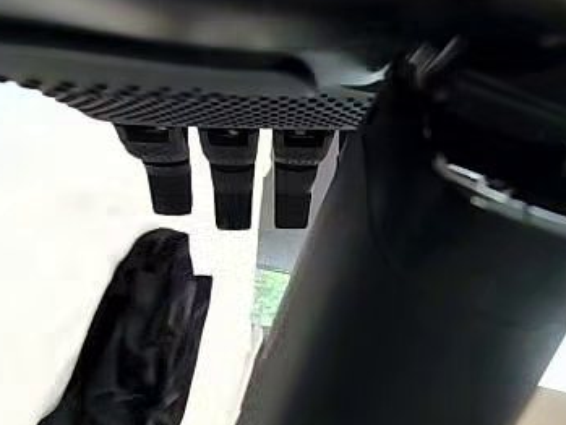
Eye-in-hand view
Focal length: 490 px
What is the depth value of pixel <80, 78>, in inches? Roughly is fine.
3 in.
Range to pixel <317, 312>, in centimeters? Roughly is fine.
7 cm from the camera.
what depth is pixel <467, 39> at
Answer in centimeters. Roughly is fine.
It's 6 cm away.
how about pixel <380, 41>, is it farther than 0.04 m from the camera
yes
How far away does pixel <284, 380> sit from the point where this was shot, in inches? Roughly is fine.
That's 3 in.
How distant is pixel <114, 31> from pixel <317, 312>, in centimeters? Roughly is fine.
Just about 5 cm.
